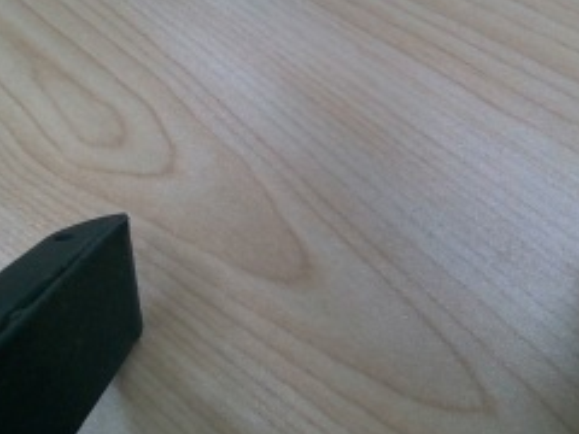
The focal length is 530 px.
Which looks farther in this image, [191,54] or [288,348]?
[191,54]

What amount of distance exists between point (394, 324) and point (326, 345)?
0.01 m

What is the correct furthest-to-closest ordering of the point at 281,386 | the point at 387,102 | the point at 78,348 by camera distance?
the point at 387,102, the point at 281,386, the point at 78,348

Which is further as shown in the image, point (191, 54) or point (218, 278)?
point (191, 54)

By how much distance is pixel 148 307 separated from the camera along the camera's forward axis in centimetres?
10.1

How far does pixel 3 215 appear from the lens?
0.11 metres

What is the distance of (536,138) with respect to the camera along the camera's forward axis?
10.6 centimetres

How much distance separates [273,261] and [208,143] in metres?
0.03

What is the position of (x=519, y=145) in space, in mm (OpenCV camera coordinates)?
(49, -15, 106)

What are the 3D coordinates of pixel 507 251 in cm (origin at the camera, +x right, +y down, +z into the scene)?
(4.2, 0.7, 9.8)

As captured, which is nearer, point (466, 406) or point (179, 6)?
point (466, 406)

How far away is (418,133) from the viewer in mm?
109

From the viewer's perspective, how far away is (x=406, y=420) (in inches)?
3.48

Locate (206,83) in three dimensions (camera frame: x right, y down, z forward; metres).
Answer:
(-0.018, -0.030, 0.119)

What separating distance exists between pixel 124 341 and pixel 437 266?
5.6cm

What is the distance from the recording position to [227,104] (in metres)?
0.12

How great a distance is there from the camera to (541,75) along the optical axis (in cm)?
11.2

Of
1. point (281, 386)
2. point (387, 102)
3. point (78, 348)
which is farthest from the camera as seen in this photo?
point (387, 102)

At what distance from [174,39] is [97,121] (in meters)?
0.03

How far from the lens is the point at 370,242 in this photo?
10.1 centimetres

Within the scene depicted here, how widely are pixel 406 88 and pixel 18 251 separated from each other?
0.09 meters

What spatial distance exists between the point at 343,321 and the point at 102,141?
64 millimetres

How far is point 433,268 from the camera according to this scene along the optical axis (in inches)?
3.86
